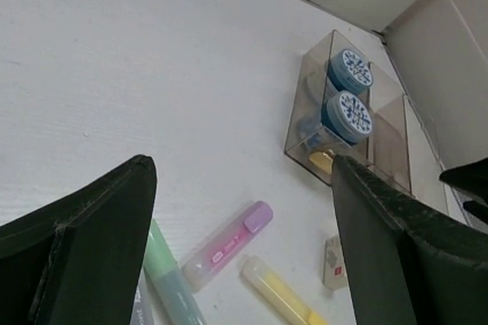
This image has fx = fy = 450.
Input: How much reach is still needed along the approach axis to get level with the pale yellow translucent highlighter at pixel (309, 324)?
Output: 0.024 m
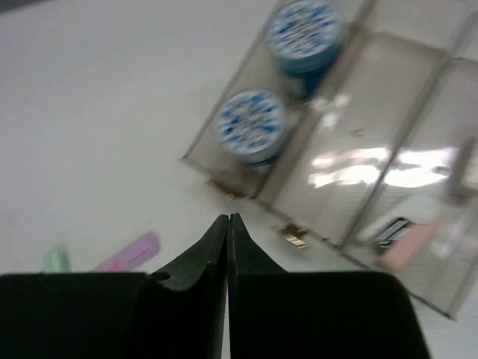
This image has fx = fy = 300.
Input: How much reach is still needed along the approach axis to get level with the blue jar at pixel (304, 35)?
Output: 0.180 m
